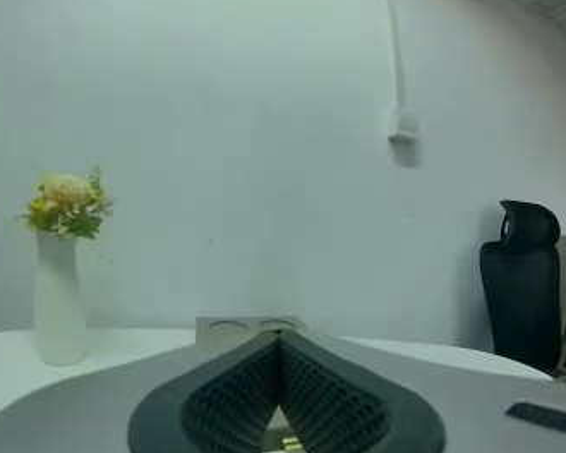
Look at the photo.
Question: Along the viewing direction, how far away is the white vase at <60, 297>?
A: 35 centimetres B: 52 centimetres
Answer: A

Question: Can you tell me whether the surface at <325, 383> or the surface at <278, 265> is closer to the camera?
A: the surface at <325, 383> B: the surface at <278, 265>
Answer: A

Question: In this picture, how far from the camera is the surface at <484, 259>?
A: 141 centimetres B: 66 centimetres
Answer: B

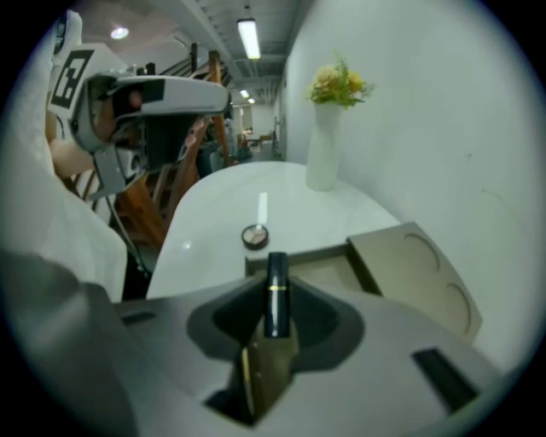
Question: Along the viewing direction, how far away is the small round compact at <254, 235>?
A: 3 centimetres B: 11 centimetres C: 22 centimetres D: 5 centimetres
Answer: C

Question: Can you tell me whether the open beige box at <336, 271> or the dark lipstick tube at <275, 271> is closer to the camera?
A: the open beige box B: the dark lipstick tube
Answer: B

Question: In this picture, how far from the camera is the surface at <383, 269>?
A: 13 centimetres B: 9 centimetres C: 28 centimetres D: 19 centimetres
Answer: A

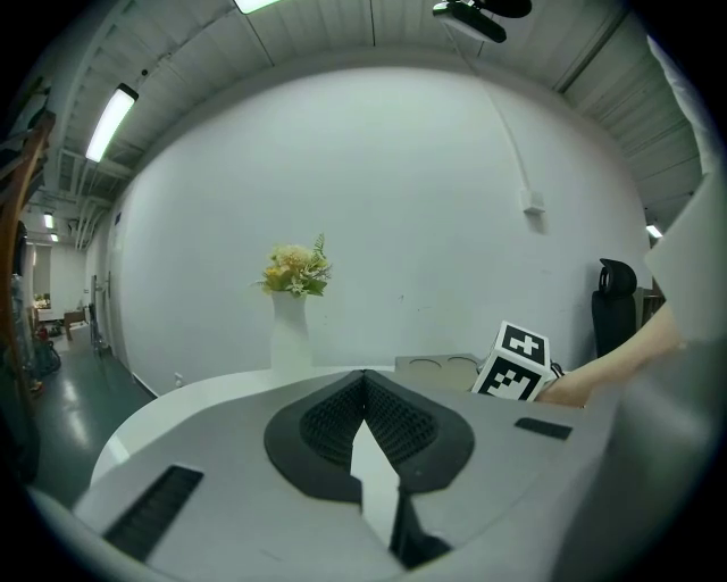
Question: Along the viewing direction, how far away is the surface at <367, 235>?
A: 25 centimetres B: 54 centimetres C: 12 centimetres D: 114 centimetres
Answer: B

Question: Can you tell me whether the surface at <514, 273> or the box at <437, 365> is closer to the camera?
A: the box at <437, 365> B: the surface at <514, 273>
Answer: A

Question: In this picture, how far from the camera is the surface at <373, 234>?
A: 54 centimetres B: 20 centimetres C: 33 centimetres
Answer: A

